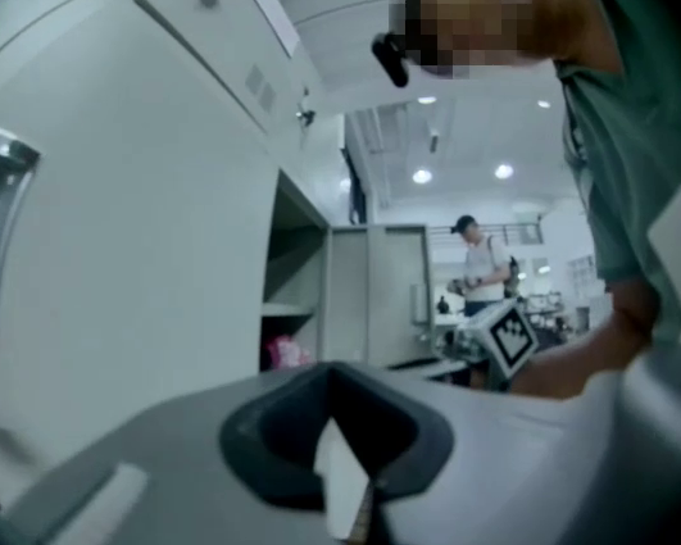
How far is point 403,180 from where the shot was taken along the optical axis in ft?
18.295

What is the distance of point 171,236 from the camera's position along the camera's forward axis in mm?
118

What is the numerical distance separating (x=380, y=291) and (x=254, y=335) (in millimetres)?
306

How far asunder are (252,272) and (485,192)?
25.276 ft

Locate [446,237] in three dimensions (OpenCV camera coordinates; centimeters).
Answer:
(340.9, -108.8, 573.7)

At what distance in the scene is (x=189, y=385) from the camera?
122 mm

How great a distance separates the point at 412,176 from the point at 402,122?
2.020 meters

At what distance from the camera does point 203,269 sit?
149 millimetres

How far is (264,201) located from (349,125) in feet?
13.973

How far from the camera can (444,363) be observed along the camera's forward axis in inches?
7.70

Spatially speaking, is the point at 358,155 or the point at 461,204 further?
the point at 461,204

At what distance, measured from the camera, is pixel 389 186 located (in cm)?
587.2

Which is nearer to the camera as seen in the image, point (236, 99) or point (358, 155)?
point (236, 99)

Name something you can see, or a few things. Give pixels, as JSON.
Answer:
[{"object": "closed door", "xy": [123, 235]}]

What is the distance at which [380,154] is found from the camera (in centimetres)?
442.6

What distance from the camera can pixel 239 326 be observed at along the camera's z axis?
0.188 m

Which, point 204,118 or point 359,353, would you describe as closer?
point 204,118

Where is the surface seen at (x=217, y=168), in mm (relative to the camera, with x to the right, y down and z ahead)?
(-123, -105, 158)
